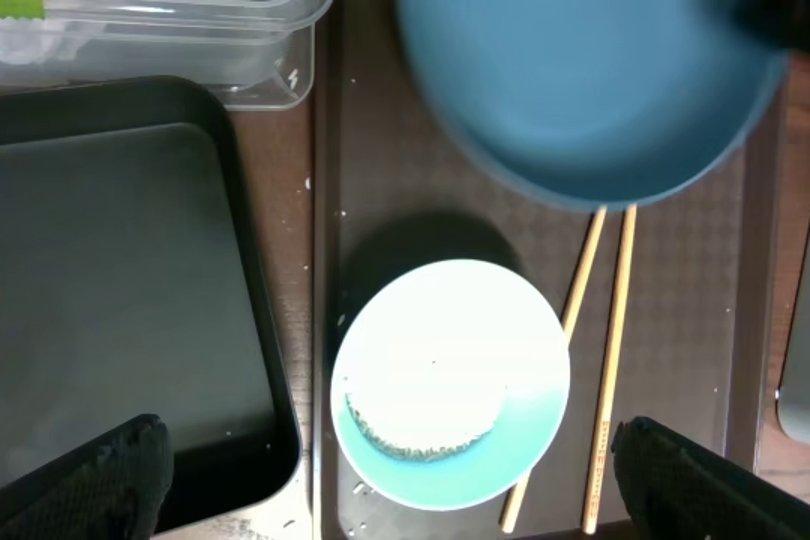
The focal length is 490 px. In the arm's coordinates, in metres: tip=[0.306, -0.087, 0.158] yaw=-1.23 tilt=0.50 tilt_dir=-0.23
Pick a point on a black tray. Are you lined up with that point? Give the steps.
Black tray: at (83, 264)
Where the gripper would land: (300, 321)
Error right in the image ≈ -0.100 m
Error up in the image ≈ 0.029 m
Image right, in the arm's axes = (cos(yaw), sin(yaw)) = (cos(-1.23), sin(-1.23)) = (0.334, -0.942)
Image up, in the arm's axes = (-sin(yaw), cos(yaw)) = (0.942, 0.334)
Move = error right × image right + error up × image up = -0.100 × (0.334, -0.942) + 0.029 × (0.942, 0.334) = (-0.006, 0.104) m
Target = tip + move = (0.306, -0.087) + (-0.006, 0.104) = (0.300, 0.017) m
Distance to move = √((-0.006)² + 0.104²) = 0.104 m
Lined up (within 0.02 m)? 0.104 ≥ 0.02, so no
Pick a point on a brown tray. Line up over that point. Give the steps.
Brown tray: at (413, 209)
Where the gripper would land: (300, 321)
Error right in the image ≈ 0.061 m
Error up in the image ≈ 0.060 m
Image right, in the arm's axes = (cos(yaw), sin(yaw)) = (cos(-1.23), sin(-1.23)) = (0.334, -0.942)
Image up, in the arm's axes = (-sin(yaw), cos(yaw)) = (0.942, 0.334)
Move = error right × image right + error up × image up = 0.061 × (0.334, -0.942) + 0.060 × (0.942, 0.334) = (0.077, -0.037) m
Target = tip + move = (0.306, -0.087) + (0.077, -0.037) = (0.383, -0.124) m
Distance to move = √(0.077² + (-0.037)²) = 0.085 m
Already lined up (within 0.02 m)? 0.085 ≥ 0.02, so no
